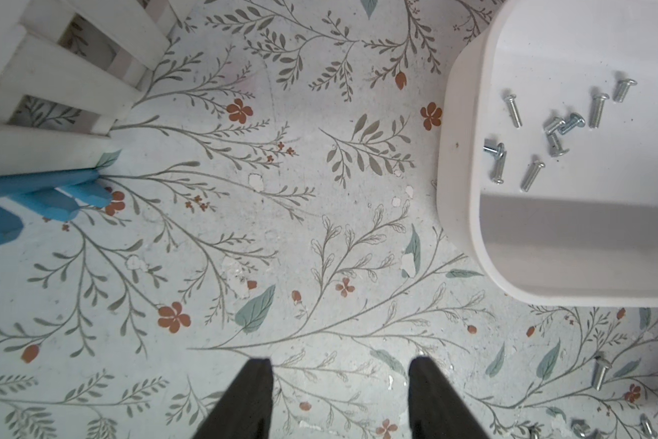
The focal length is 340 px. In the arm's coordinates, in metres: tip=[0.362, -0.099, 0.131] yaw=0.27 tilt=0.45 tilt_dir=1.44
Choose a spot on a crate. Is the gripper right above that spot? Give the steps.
Crate: at (46, 44)
Spot straight below the gripper: (311, 258)
Error right in the picture: about -0.091 m
Error up in the picture: about 0.094 m
Picture right, in the arm's axes = (cos(yaw), sin(yaw)) = (cos(0.27), sin(0.27)) = (0.964, 0.267)
Picture up, in the arm's axes = (-sin(yaw), cos(yaw)) = (-0.267, 0.964)
Move = error right * picture right + error up * picture up = -0.091 * (0.964, 0.267) + 0.094 * (-0.267, 0.964) = (-0.113, 0.066) m
New position = tip + move = (0.362, -0.099) + (-0.113, 0.066) = (0.249, -0.033) m
Distance to move = sqrt((-0.113)^2 + 0.066^2) = 0.131 m
Lined up (within 0.02 m)? 0.131 >= 0.02, so no
